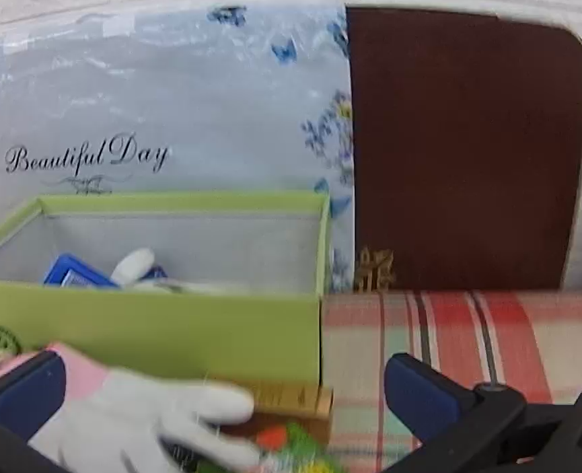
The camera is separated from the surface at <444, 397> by 10 centimeters.
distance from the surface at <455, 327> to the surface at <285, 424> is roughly 17 centimeters
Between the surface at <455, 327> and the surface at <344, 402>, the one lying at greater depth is the surface at <455, 327>.
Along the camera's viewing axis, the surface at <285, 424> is 28 centimeters out.
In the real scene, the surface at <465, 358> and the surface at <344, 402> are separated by 10 centimeters, point to point.
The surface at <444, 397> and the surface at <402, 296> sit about 34 centimeters from each other.
